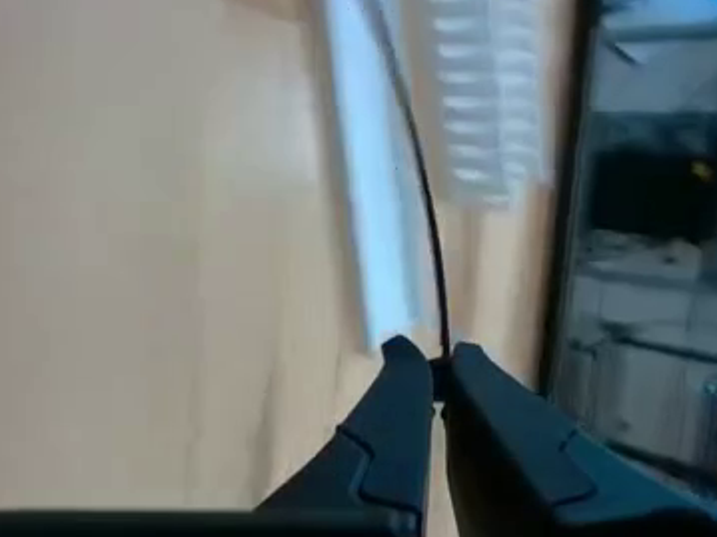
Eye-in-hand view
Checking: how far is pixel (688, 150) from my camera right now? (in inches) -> 78.4 in
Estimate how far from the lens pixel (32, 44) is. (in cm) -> 20.1 cm
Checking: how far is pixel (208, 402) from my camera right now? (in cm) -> 27.7 cm
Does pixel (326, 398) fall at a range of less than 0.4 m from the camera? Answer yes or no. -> Yes
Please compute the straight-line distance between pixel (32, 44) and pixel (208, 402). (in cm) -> 15.1 cm
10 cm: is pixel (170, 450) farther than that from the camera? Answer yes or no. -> Yes
